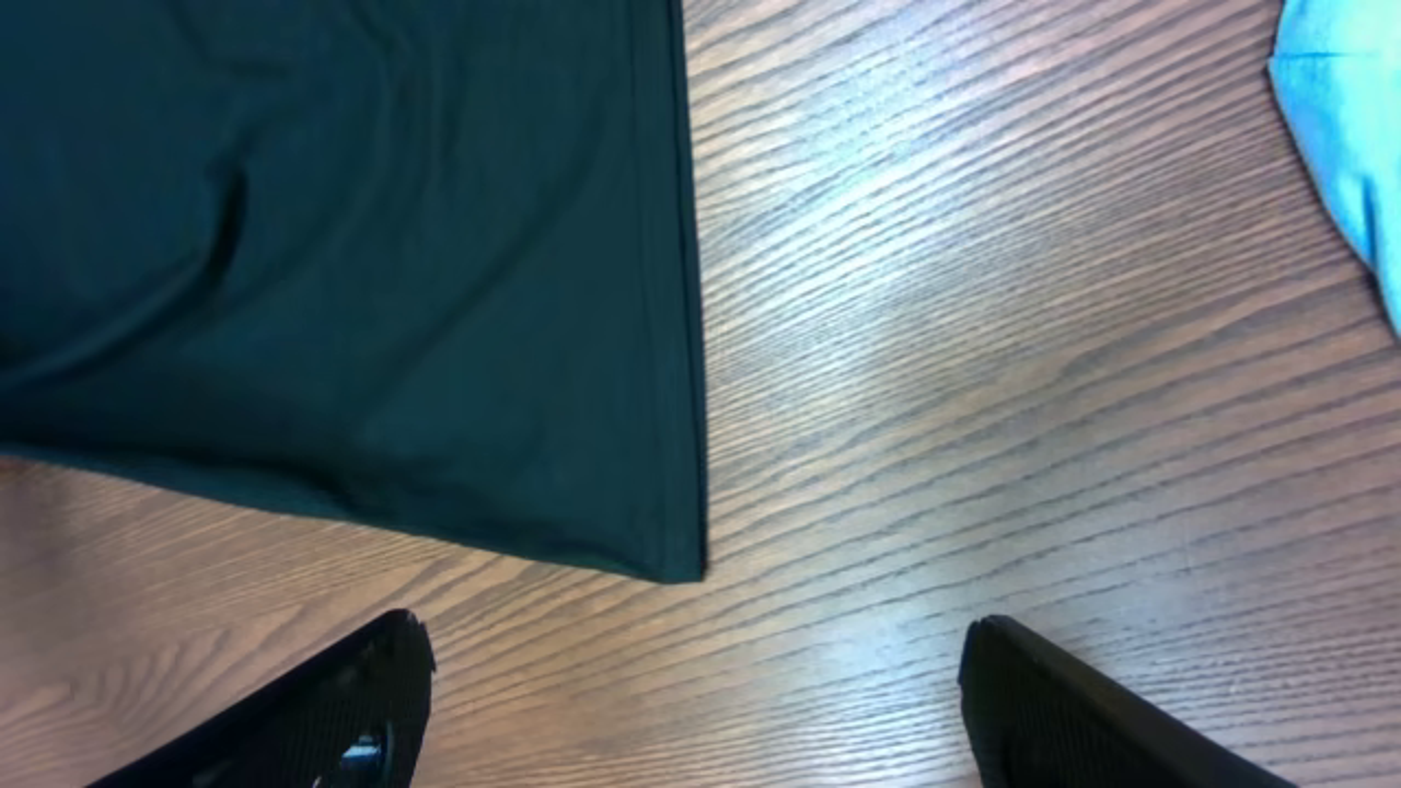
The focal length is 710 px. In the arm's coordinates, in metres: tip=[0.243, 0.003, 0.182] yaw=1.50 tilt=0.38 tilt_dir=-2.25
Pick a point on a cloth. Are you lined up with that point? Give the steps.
Cloth: pixel (1336, 64)
Going straight down, the gripper lands at: (853, 379)
Gap right in the image ≈ 0.128 m
Gap up in the image ≈ 0.101 m
Image right, in the arm's axes = (cos(yaw), sin(yaw)) = (cos(1.50), sin(1.50)) = (0.071, 0.997)
Image up, in the arm's axes = (-sin(yaw), cos(yaw)) = (-0.997, 0.071)
Move = gap right * image right + gap up * image up = 0.128 * (0.071, 0.997) + 0.101 * (-0.997, 0.071) = (-0.092, 0.135) m
Goal = tip + move = (0.243, 0.003) + (-0.092, 0.135) = (0.151, 0.138) m
Length of the move = sqrt((-0.092)^2 + 0.135^2) = 0.163 m
Lined up (within 0.02 m)? 0.163 >= 0.02, so no
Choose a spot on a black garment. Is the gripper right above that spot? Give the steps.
Black garment: pixel (353, 298)
Going straight down, the gripper lands at: (853, 379)
Gap right in the image ≈ -0.239 m
Gap up in the image ≈ 0.024 m
Image right, in the arm's axes = (cos(yaw), sin(yaw)) = (cos(1.50), sin(1.50)) = (0.071, 0.997)
Image up, in the arm's axes = (-sin(yaw), cos(yaw)) = (-0.997, 0.071)
Move = gap right * image right + gap up * image up = -0.239 * (0.071, 0.997) + 0.024 * (-0.997, 0.071) = (-0.041, -0.237) m
Goal = tip + move = (0.243, 0.003) + (-0.041, -0.237) = (0.202, -0.234) m
Length of the move = sqrt((-0.041)^2 + (-0.237)^2) = 0.241 m
Lined up (within 0.02 m)? 0.241 >= 0.02, so no
